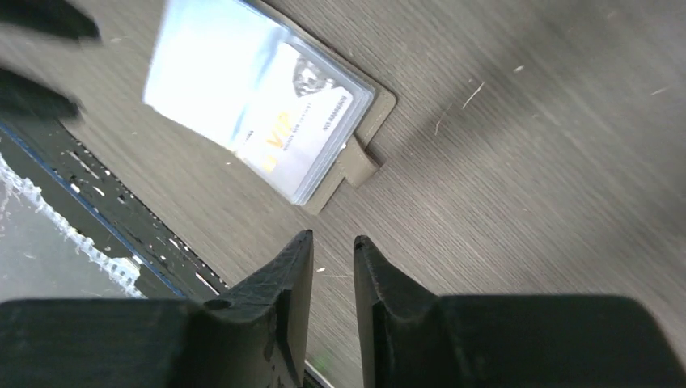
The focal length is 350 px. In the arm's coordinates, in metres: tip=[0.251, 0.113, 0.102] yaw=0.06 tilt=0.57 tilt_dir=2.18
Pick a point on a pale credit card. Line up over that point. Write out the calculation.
Pale credit card: at (302, 121)
Where the gripper would land: (378, 173)
Gap right in the image ≈ -0.047 m
Gap up in the image ≈ 0.034 m
Image right, in the arm's axes = (cos(yaw), sin(yaw)) = (cos(0.06), sin(0.06)) = (0.998, 0.060)
Image up, in the arm's axes = (-sin(yaw), cos(yaw)) = (-0.060, 0.998)
Move = gap right × image right + gap up × image up = -0.047 × (0.998, 0.060) + 0.034 × (-0.060, 0.998) = (-0.049, 0.031) m
Target = tip + move = (0.251, 0.113) + (-0.049, 0.031) = (0.202, 0.144) m
Distance to move = √((-0.049)² + 0.031²) = 0.058 m
Already lined up (within 0.02 m)? 0.058 ≥ 0.02, so no
